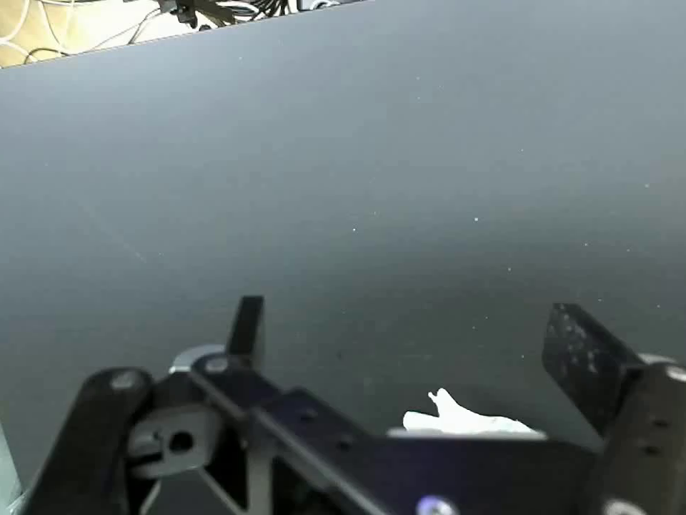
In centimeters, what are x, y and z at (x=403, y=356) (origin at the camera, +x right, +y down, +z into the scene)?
(6.6, 10.9, 58.0)

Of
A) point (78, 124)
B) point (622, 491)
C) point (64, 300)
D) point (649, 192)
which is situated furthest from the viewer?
point (64, 300)

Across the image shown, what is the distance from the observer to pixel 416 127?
0.506m

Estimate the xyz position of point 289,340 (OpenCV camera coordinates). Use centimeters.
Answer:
(-6.3, 9.6, 60.8)

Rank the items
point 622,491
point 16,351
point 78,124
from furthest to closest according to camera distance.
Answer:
point 16,351 → point 78,124 → point 622,491

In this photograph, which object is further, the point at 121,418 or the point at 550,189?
the point at 550,189

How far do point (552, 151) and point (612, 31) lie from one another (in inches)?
4.10

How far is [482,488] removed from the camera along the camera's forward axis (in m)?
0.085

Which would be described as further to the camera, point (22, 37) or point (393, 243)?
point (22, 37)

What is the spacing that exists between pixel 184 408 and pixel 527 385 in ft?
1.681

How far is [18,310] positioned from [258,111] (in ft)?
1.450

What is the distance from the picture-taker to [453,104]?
0.493 m

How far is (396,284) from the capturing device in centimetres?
55.8

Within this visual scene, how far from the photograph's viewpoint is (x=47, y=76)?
0.574m

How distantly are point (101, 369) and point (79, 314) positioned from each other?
81mm

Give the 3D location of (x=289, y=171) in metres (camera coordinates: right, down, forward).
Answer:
(-0.056, -0.090, 0.546)

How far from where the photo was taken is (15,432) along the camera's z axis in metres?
0.756

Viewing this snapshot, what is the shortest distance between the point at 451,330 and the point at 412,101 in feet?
0.775

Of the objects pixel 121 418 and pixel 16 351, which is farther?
pixel 16 351

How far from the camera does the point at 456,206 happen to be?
0.520 metres

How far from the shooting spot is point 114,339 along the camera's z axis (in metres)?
0.665

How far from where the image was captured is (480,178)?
50.7cm

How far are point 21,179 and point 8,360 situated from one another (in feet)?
0.885
